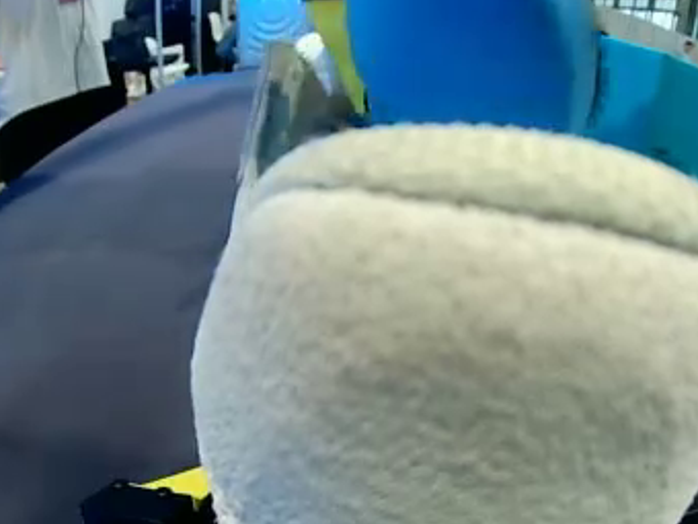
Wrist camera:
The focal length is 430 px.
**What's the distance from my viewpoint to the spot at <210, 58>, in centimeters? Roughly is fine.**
406 cm

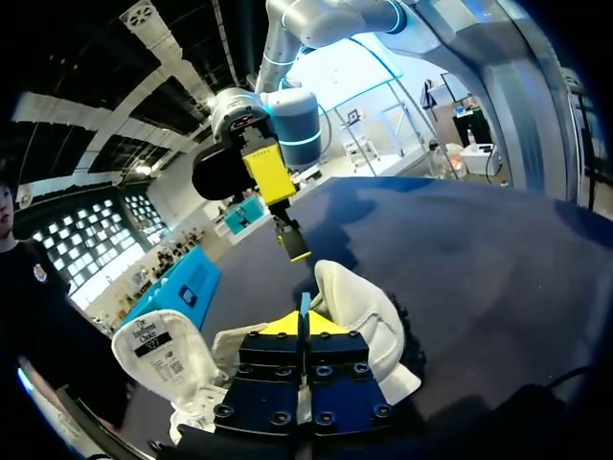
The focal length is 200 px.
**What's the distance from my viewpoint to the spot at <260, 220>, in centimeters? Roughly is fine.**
151 cm

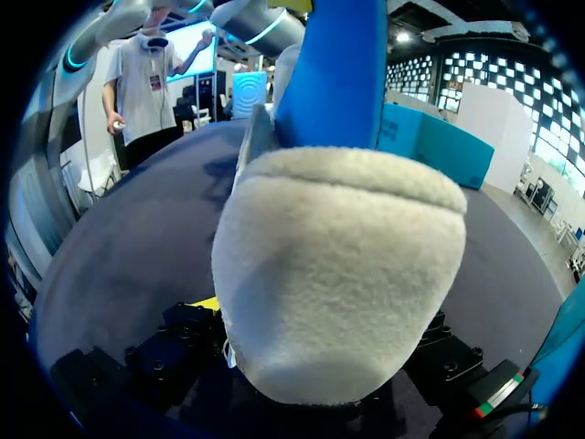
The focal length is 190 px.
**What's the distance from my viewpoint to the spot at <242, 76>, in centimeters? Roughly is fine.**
216 cm

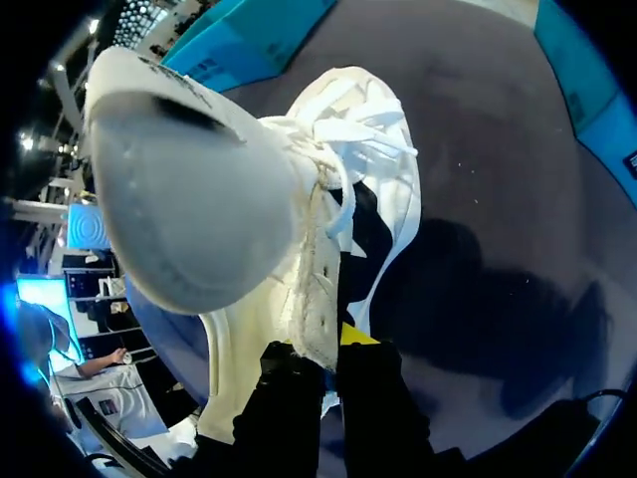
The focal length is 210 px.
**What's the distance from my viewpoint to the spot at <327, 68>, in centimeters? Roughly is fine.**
20 cm

